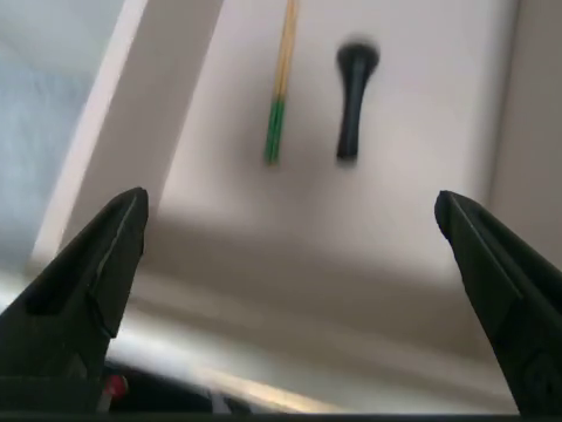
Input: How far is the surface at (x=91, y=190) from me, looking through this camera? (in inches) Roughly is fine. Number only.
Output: 11
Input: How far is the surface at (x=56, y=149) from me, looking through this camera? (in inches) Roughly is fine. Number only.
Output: 33
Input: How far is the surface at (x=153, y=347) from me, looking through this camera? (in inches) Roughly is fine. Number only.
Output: 8
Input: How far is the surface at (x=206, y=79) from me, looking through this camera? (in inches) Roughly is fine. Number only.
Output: 17
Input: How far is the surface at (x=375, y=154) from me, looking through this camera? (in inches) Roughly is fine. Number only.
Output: 16
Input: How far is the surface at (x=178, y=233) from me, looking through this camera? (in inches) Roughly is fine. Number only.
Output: 15
